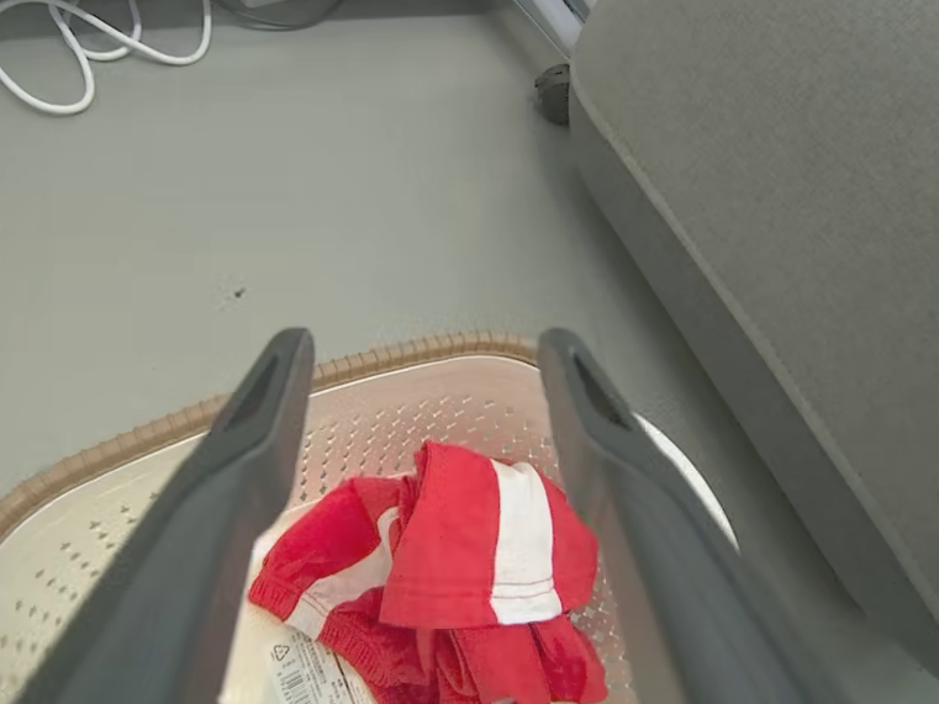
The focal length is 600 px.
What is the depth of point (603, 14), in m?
0.47
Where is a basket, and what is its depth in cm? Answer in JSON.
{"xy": [433, 388], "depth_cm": 30.3}
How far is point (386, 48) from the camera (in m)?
0.66
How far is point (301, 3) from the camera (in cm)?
64.6
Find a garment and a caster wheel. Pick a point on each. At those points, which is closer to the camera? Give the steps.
Garment: at (428, 571), depth ≈ 25.2 cm
Caster wheel: at (549, 102), depth ≈ 65.0 cm
Compare the depths: 25.2 < 65.0
Answer: garment
